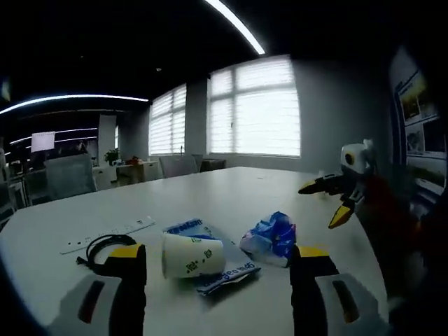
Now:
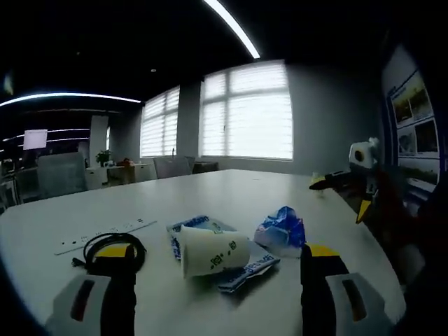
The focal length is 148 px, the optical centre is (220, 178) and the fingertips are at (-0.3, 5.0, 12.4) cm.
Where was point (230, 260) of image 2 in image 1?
[205, 267]
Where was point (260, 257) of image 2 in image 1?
[242, 264]
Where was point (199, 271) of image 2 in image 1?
[178, 274]
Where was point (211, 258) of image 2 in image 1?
[186, 264]
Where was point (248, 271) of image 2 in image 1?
[224, 278]
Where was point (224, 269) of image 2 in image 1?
[200, 275]
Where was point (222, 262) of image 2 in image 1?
[197, 268]
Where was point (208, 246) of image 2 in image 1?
[184, 253]
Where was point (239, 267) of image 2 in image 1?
[217, 273]
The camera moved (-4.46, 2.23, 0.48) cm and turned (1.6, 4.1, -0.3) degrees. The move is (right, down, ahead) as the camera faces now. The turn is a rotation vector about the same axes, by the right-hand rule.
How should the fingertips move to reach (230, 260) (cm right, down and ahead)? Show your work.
In image 1: (205, 267)
Lens distortion: too large to triangulate
Depth by eye: about 16.2 cm
Right of the camera: about 1.2 cm
Down from the camera: about 10.1 cm
Offset = (right, down, depth) - fingertips = (1.2, 10.1, 16.2) - (-0.3, 5.0, 12.4) = (1.5, 5.1, 3.8) cm
Would the fingertips close on that exact spot? no
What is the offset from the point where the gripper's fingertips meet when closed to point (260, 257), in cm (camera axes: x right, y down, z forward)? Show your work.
In image 1: (242, 264)
Lens distortion: too large to triangulate
Depth by eye: about 21.0 cm
Right of the camera: about 6.5 cm
Down from the camera: about 12.8 cm
Offset = (right, down, depth) - fingertips = (6.5, 12.8, 21.0) - (-0.3, 5.0, 12.4) = (6.8, 7.8, 8.6) cm
Would the fingertips close on that exact spot? no
